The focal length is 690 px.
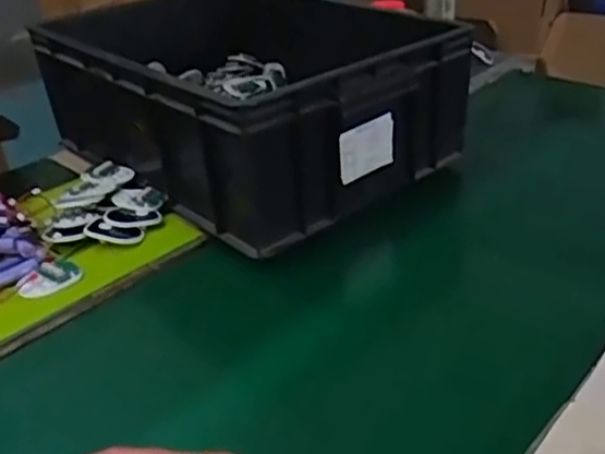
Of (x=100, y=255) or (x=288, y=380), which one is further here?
(x=288, y=380)

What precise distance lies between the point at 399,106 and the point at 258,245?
223mm

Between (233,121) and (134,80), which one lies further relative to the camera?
(134,80)

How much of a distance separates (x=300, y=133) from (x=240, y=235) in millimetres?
127

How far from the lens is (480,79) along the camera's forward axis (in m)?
1.191

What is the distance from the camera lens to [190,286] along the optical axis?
810mm

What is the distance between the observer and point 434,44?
0.756m

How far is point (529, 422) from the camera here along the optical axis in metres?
0.757

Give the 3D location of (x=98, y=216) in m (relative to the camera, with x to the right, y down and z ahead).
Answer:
(-0.227, -0.012, 0.784)

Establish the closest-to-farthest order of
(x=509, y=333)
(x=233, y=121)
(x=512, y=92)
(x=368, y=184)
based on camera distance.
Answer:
(x=233, y=121)
(x=509, y=333)
(x=368, y=184)
(x=512, y=92)

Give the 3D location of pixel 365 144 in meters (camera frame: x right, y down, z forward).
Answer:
(0.069, -0.090, 0.752)

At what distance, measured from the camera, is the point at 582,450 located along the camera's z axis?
0.467 meters

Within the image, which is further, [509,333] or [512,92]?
[512,92]

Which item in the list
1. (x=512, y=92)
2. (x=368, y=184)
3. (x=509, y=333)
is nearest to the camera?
(x=509, y=333)

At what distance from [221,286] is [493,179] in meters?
0.416

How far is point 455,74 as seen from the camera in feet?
2.615

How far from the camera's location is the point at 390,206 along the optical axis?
32.66 inches

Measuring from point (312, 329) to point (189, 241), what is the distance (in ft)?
0.572

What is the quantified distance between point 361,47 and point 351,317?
37.6cm

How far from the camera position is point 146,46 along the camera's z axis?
1067 millimetres

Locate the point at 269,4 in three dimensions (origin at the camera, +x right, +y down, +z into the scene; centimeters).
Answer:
(-4.5, -30.6, 95.2)

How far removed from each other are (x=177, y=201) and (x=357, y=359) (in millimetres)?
277

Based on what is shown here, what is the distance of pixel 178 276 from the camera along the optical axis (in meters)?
0.809
